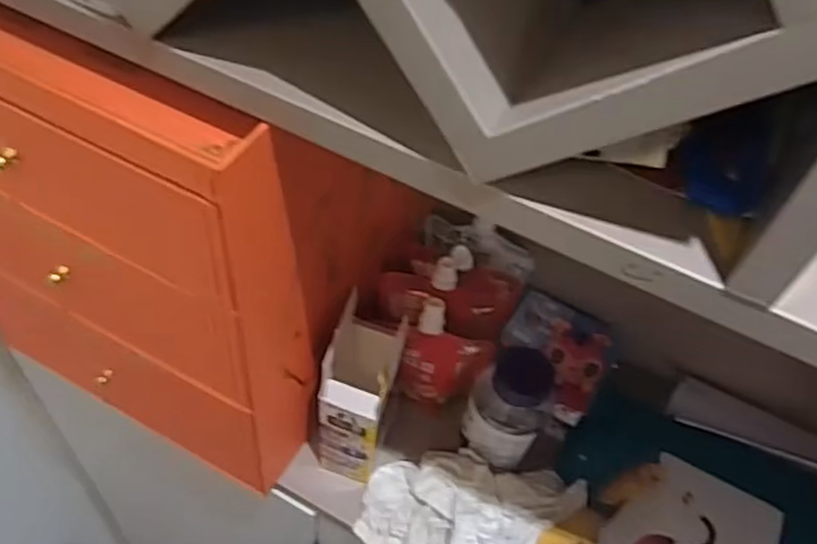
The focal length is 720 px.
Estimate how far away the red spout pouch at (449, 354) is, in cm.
61.3
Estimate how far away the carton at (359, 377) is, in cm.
59.0
